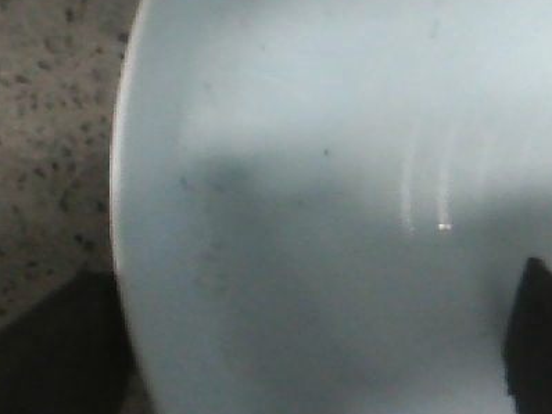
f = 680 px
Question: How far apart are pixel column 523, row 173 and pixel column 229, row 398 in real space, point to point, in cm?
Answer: about 7 cm

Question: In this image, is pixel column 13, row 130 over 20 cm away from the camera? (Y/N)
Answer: N

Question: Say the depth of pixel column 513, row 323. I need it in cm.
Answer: about 12 cm

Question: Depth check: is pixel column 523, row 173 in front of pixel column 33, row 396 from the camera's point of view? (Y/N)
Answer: N

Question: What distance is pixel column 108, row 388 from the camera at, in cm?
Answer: about 11 cm

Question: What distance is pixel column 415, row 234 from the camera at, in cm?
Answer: about 12 cm

